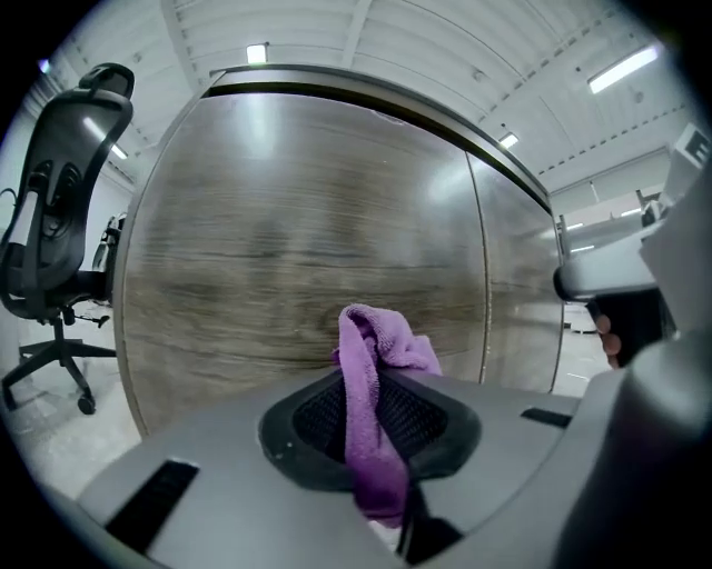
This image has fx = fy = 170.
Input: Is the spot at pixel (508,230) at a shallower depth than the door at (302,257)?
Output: No
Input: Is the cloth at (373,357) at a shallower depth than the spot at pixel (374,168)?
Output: Yes
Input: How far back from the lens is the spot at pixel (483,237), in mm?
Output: 177 millimetres
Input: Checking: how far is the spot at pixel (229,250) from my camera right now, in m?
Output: 0.103 metres
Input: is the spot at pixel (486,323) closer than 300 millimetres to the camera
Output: Yes
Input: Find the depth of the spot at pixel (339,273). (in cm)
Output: 12.5 centimetres
